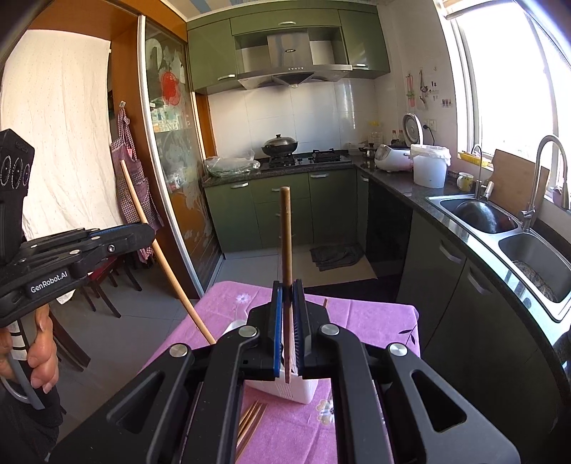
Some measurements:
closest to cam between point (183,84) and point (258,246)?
point (183,84)
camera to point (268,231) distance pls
1.95 m
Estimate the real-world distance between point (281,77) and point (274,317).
1.99 m
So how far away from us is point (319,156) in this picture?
1.83 m
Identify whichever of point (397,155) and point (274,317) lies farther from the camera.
point (397,155)
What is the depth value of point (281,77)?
1.53 m
